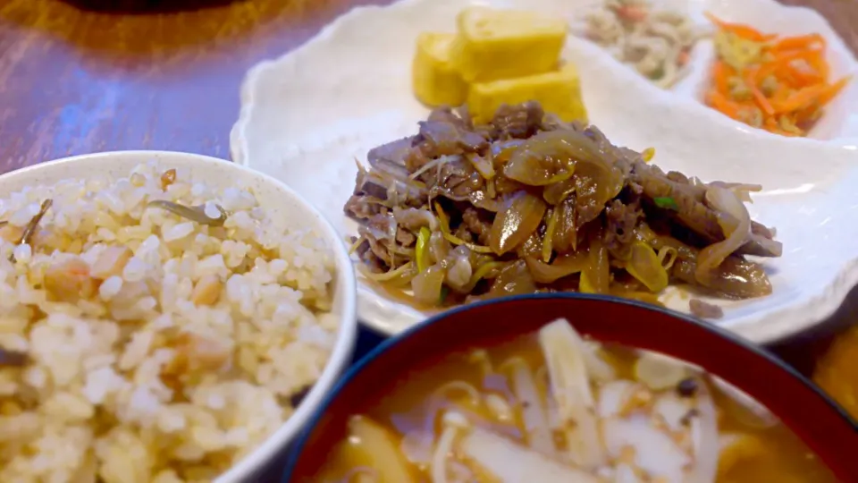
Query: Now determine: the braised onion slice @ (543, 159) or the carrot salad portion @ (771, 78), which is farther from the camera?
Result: the carrot salad portion
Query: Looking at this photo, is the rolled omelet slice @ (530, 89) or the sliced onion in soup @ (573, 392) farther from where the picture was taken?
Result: the rolled omelet slice
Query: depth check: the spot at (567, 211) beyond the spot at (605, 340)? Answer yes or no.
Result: yes
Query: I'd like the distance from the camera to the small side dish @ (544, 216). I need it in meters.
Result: ~0.266 m
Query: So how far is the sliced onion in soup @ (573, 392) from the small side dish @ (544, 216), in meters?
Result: ~0.089 m
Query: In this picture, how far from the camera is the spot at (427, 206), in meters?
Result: ~0.280 m
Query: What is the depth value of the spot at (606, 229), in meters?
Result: ~0.265 m
